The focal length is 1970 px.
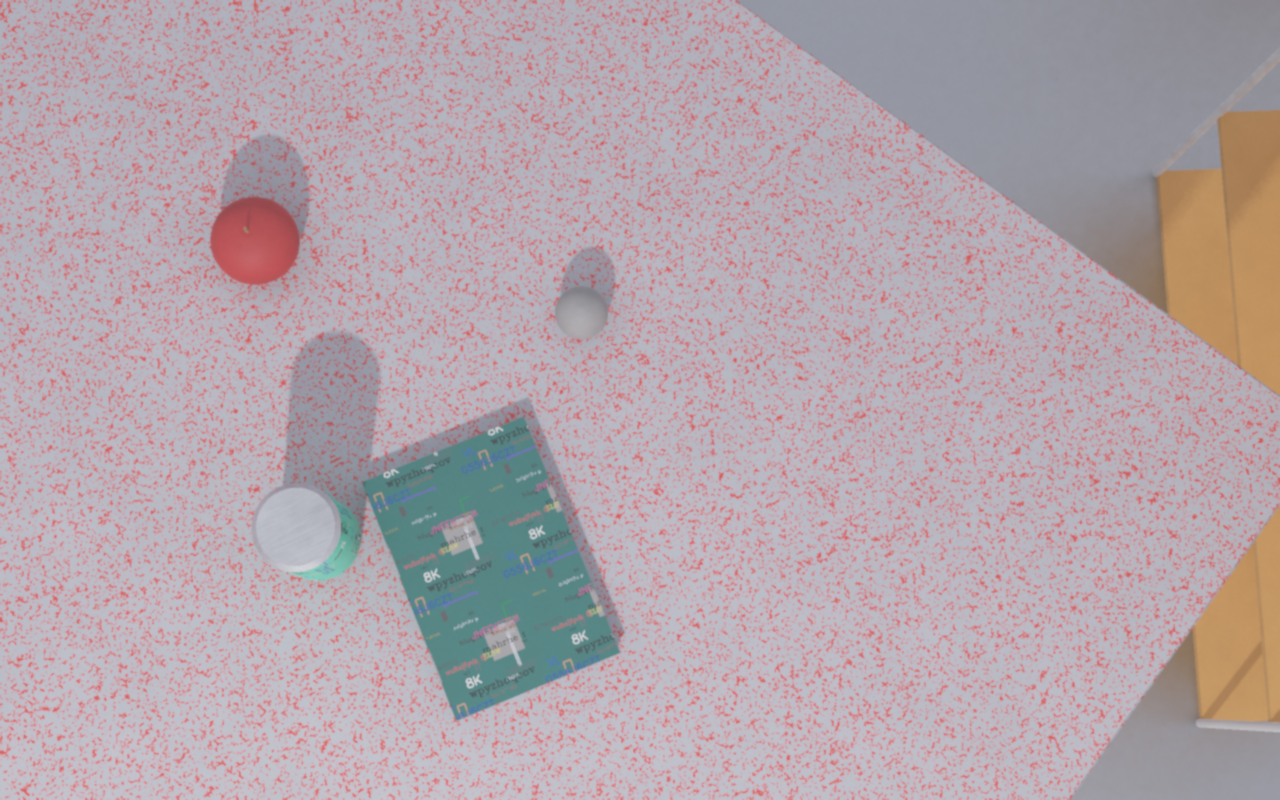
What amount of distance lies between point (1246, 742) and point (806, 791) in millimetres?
1138

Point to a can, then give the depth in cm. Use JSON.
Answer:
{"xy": [306, 532], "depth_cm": 145.1}

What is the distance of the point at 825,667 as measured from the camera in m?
1.561

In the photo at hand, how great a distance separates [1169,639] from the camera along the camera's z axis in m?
1.568

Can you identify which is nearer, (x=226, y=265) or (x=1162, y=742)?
(x=226, y=265)

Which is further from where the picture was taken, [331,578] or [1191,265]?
[1191,265]

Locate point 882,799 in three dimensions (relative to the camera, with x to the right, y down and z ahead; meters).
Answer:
(0.190, 0.313, 1.547)

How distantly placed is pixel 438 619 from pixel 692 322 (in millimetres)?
314

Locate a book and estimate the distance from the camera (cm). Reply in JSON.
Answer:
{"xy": [490, 568], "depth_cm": 155.4}

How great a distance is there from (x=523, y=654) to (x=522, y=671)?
1.3 cm

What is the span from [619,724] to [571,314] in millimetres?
326

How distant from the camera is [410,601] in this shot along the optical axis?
1549 millimetres

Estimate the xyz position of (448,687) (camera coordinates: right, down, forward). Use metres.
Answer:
(-0.150, 0.225, 1.540)

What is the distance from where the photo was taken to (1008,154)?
8.507 ft

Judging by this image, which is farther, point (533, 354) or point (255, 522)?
point (533, 354)

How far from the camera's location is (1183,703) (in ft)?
8.171

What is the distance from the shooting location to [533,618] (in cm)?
154.8

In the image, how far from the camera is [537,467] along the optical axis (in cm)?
156.6

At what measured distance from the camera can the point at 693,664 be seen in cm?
156.1
